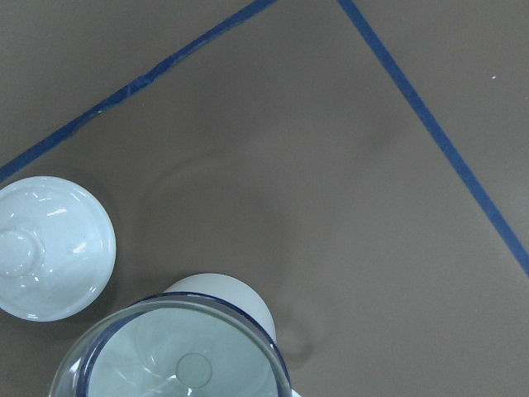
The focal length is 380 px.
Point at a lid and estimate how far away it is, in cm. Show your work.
Location: (58, 240)
Edges: (57, 178), (57, 318)
Size in the image = 318 − 178 = 140 px
Real size ≈ 10.2 cm
Depth = focal length × real size ÷ size in the image = 380 × 10.2 ÷ 140 = 27.7 cm
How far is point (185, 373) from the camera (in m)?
0.205
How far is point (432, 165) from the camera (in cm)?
29.0
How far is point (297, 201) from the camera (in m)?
0.291
